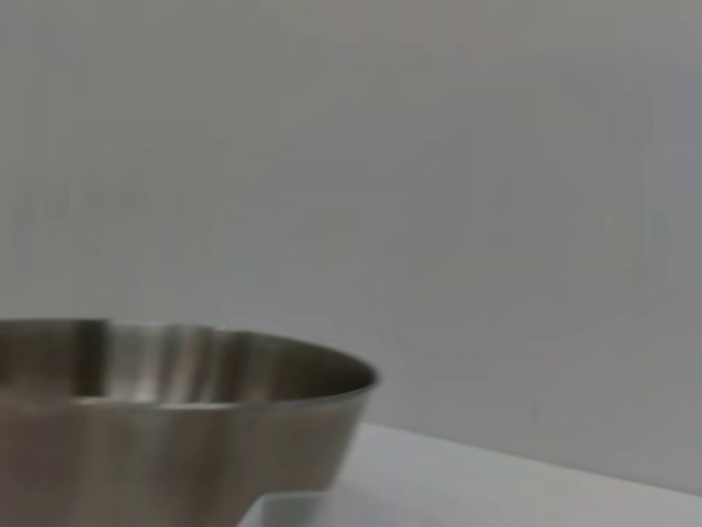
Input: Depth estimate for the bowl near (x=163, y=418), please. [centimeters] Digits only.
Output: 24.8
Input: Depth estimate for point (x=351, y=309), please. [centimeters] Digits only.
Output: 59.4
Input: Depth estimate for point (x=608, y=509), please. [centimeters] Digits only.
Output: 44.6
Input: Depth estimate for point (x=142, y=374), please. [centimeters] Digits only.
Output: 41.7
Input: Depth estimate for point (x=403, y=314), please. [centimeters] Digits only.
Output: 57.6
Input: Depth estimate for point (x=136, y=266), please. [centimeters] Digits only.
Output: 68.0
